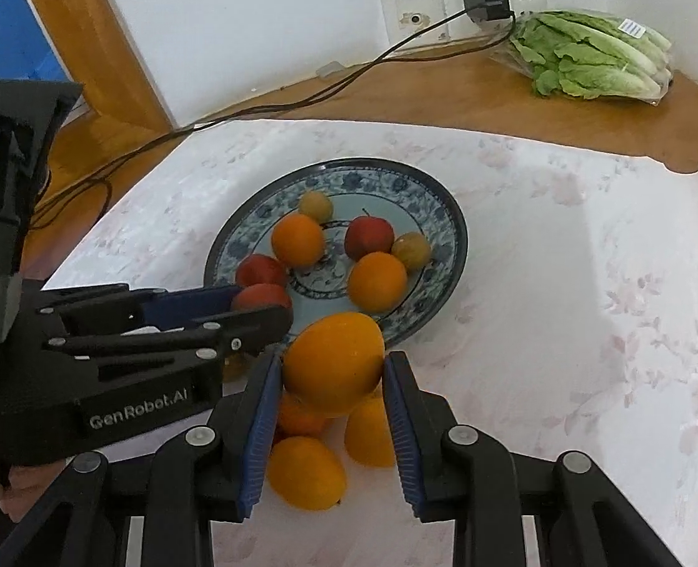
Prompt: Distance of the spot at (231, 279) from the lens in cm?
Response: 25.9 centimeters

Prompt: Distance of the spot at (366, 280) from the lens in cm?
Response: 20.9 centimeters

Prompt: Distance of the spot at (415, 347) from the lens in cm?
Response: 21.2 centimeters

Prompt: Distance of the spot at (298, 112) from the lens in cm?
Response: 42.6 centimeters

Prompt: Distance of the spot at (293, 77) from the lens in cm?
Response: 47.8 centimeters

